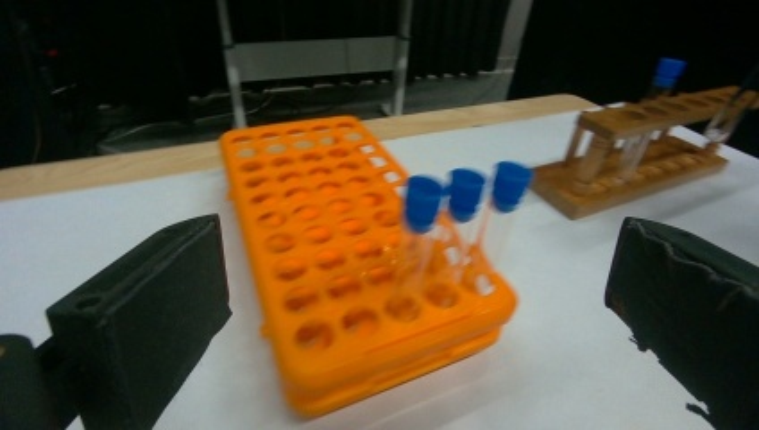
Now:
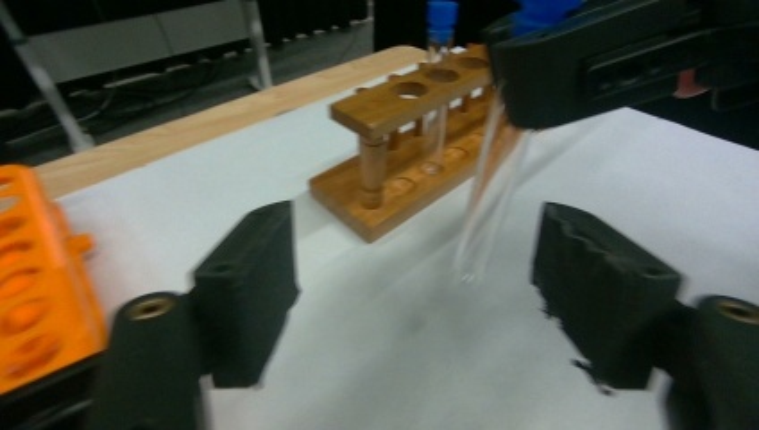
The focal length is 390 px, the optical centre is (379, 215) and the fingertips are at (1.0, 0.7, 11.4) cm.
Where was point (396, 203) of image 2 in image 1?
[594, 197]
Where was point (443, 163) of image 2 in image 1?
[629, 180]
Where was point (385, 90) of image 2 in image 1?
[617, 112]
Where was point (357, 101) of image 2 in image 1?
[598, 115]
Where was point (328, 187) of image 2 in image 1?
[542, 176]
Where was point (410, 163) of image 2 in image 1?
[606, 173]
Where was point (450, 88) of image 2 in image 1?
[664, 120]
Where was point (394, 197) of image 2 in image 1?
[592, 193]
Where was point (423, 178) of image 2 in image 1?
[613, 186]
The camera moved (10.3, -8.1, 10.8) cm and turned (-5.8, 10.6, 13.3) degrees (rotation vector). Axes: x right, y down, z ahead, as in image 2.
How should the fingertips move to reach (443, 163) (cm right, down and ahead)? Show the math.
Match in image 1: (629, 180)
Lens distortion: small
Without the rotation = (629, 180) rotated by (5.8, -10.6, -13.3) degrees = (524, 100)
Disparity in x = 524 − 443 = 81 px
Pixels from centre = 524 − 379 = 145 px
Depth = (focal length × move right − pixels from centre × move ahead) ÷ disparity = (390 × 10.3 − 145 × 10.8) ÷ 81 = (4017 − 1566) ÷ 81 = 2451 ÷ 81 = 30.3 cm
Right of the camera = (x − centre x) × depth ÷ focal length = (443 − 379) × 30.3 ÷ 390 = 5.0 cm
Down from the camera = (y − centre y) × depth ÷ focal length = (163 − 215) × 30.3 ÷ 390 = -4.0 cm
Offset = (right, down, depth) − fingertips = (5.0, -4.0, 30.3) − (1.0, 0.7, 11.4) = (4.0, -4.7, 18.9) cm
If I closed now, would that point be between the fingertips? no
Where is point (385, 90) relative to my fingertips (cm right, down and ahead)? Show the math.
Match in image 1: (617, 112)
Lens distortion: small
Without the rotation = (617, 112) rotated by (5.8, -10.6, -13.3) degrees = (502, 37)
Disparity in x = 502 − 385 = 117 px
Pixels from centre = 502 − 379 = 123 px
Depth = (focal length × move right − pixels from centre × move ahead) ÷ disparity = (390 × 10.3 − 123 × 10.8) ÷ 117 = (4017 − 1328.4) ÷ 117 = 2688.6 ÷ 117 = 23.0 cm
Right of the camera = (x − centre x) × depth ÷ focal length = (385 − 379) × 23.0 ÷ 390 = 0.4 cm
Down from the camera = (y − centre y) × depth ÷ focal length = (90 − 215) × 23.0 ÷ 390 = -7.4 cm
Offset = (right, down, depth) − fingertips = (0.4, -7.4, 23.0) − (1.0, 0.7, 11.4) = (-0.6, -8.1, 11.6) cm
If I closed now, would that point be between the fingertips? no
